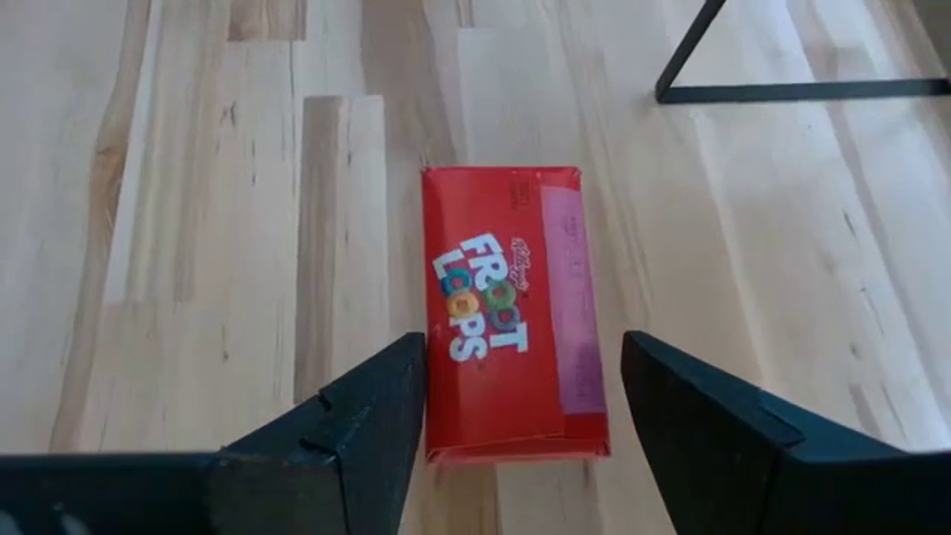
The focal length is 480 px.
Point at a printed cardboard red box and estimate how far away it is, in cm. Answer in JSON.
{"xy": [516, 407], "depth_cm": 10.1}
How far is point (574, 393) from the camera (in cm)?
10.4
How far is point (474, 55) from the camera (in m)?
0.29
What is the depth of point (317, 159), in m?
0.26
